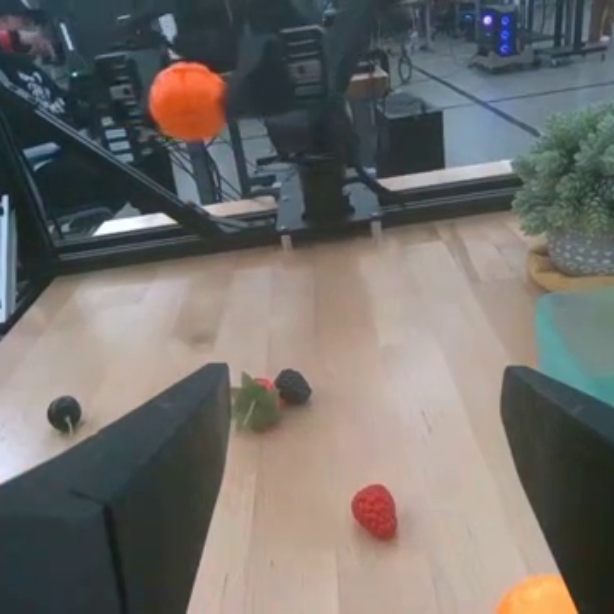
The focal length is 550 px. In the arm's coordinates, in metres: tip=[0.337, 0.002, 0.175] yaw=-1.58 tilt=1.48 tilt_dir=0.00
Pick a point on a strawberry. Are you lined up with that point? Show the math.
Strawberry: at (374, 502)
Going straight down, the gripper lands: below the image
Offset right in the image ≈ -0.006 m
Offset up in the image ≈ 0.131 m
Image right, in the arm's axes = (cos(yaw), sin(yaw)) = (cos(-1.58), sin(-1.58)) = (-0.009, -1.000)
Image up, in the arm's axes = (-sin(yaw), cos(yaw)) = (1.000, -0.009)
Move = offset right * image right + offset up * image up = -0.006 * (-0.009, -1.000) + 0.131 * (1.000, -0.009) = (0.131, 0.005) m
Target = tip + move = (0.337, 0.002) + (0.131, 0.005) = (0.468, 0.007) m
Length of the move = sqrt(0.131^2 + 0.005^2) = 0.131 m
Lined up (within 0.02 m)? 0.131 >= 0.02, so no
